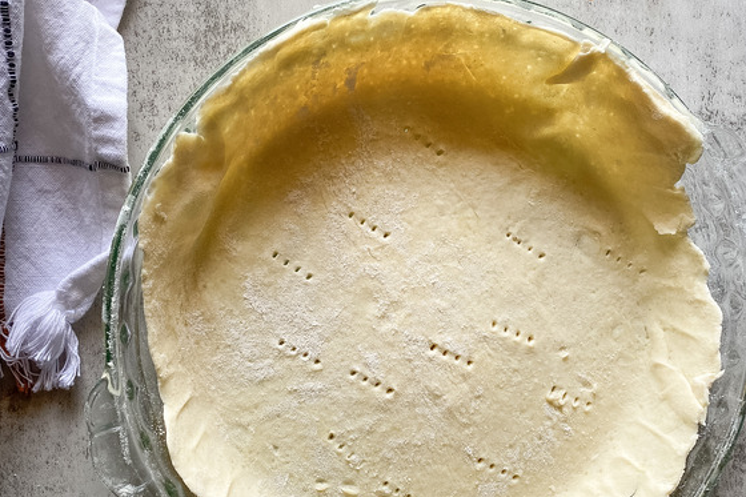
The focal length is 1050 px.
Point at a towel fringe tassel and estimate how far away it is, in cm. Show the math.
Pixel: (40, 344)
Edges: (32, 295), (47, 388)
Apparent span = √((47 - 32)² + (388 - 295)²) = 94 px
Actual span ≈ 3.9 cm
Depth = focal length × actual span / apparent span = 1050 × 3.9 / 94 = 43.6 cm
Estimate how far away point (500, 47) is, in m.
0.410
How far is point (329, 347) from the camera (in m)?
0.422
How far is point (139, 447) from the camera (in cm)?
40.6
